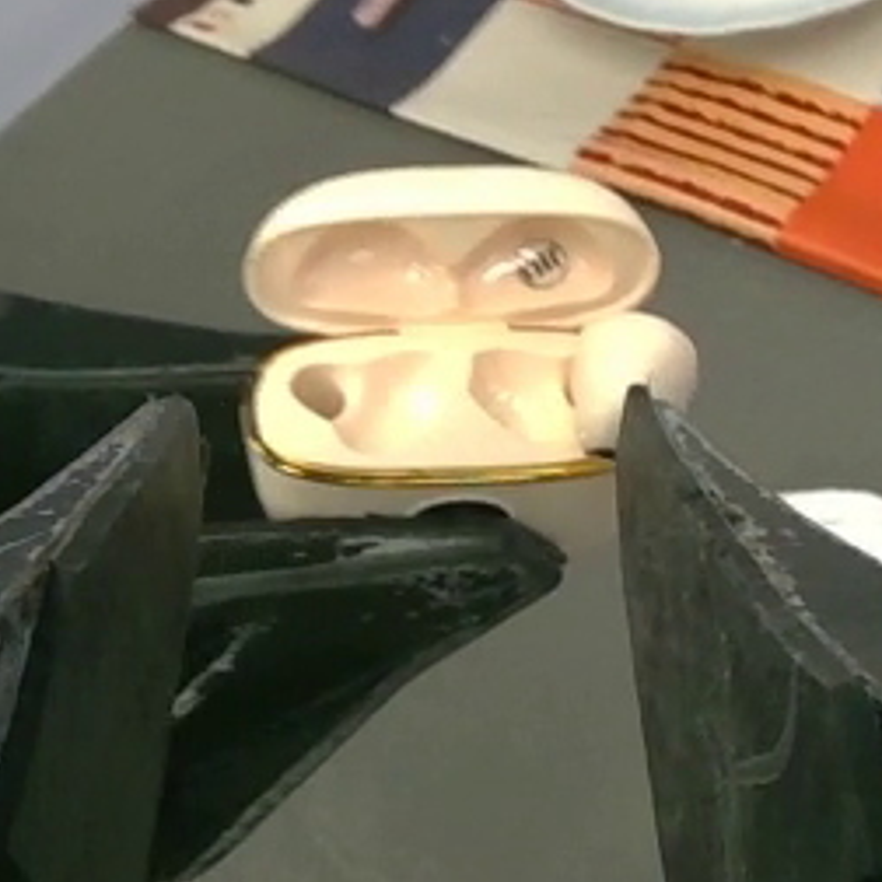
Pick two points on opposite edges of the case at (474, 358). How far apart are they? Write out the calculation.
True span: about 5.3 cm
Edge pixels: (271, 358), (694, 358)
Apparent span = 694 - 271 = 423 px
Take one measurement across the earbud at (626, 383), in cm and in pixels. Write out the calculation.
True span: about 1.6 cm
Edge pixels: (568, 383), (694, 383)
Apparent span = 694 - 568 = 126 px
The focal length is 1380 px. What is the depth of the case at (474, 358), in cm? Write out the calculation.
Depth = focal length * true span / apparent span = 1380 * 5.3 / 423 = 17.3 cm
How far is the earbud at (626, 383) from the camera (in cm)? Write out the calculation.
Depth = focal length * true span / apparent span = 1380 * 1.6 / 126 = 17.5 cm
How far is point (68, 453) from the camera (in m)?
0.197
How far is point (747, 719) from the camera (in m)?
0.091
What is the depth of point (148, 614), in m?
0.119
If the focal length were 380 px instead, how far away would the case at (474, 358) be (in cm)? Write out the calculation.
Depth = focal length * true span / apparent span = 380 * 5.3 / 423 = 4.8 cm
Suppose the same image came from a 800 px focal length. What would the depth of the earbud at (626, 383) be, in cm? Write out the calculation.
Depth = focal length * true span / apparent span = 800 * 1.6 / 126 = 10.2 cm
